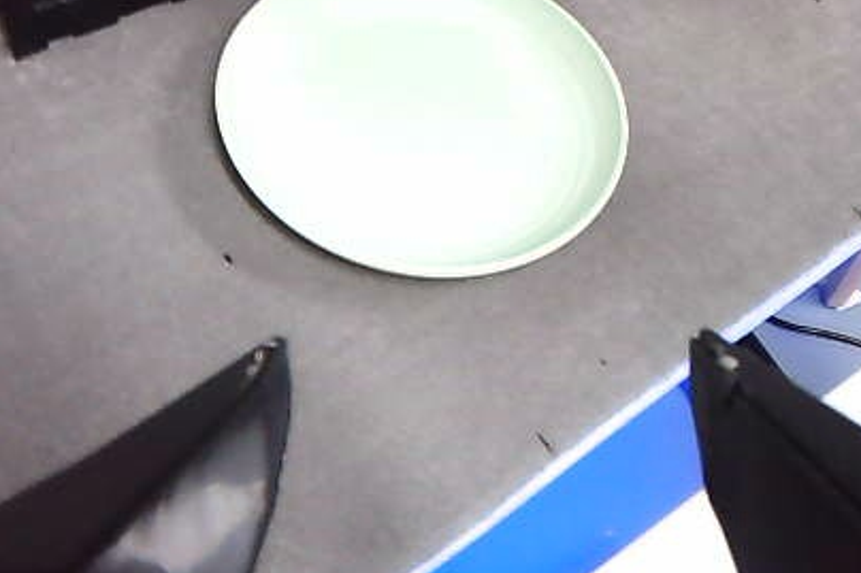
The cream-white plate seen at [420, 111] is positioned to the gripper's left.
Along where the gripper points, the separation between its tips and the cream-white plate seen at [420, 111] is 355 mm.
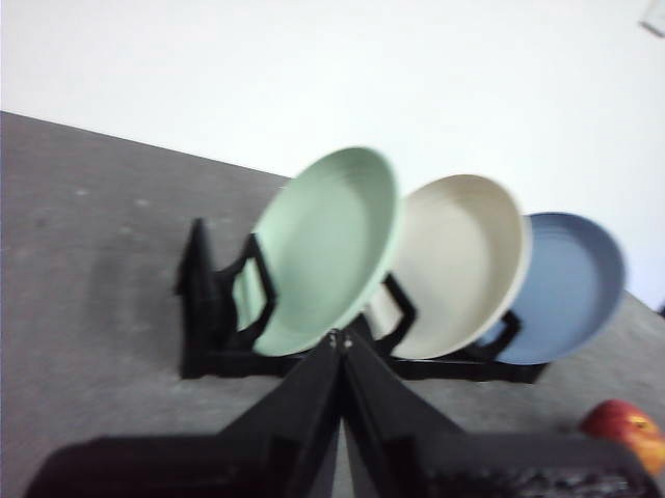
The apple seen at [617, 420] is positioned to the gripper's right.
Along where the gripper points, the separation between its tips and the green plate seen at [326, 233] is 303 mm.
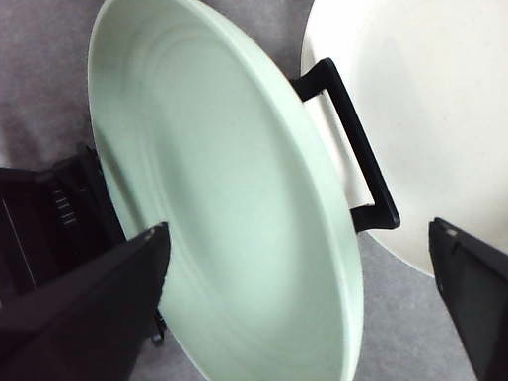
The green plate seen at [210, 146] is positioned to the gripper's left.
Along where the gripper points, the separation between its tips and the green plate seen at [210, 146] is 84 mm.
